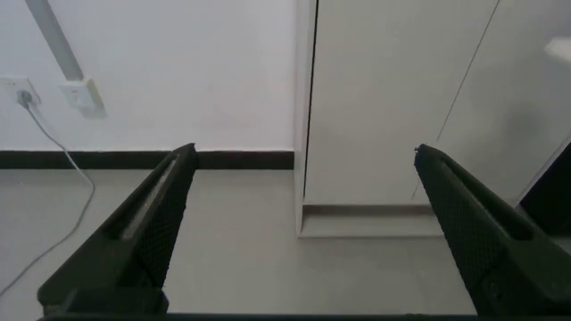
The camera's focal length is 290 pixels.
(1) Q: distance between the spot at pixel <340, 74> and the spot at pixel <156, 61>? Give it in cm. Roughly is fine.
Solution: 47 cm.
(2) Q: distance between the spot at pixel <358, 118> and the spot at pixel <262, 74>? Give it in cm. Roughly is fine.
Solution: 32 cm.
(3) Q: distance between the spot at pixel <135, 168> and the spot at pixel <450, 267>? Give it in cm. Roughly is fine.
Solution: 88 cm.
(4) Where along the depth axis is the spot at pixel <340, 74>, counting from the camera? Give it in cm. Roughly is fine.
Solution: 44 cm.
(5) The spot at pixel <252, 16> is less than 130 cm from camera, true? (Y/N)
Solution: Y.
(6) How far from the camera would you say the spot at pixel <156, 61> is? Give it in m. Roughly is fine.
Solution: 0.69 m.
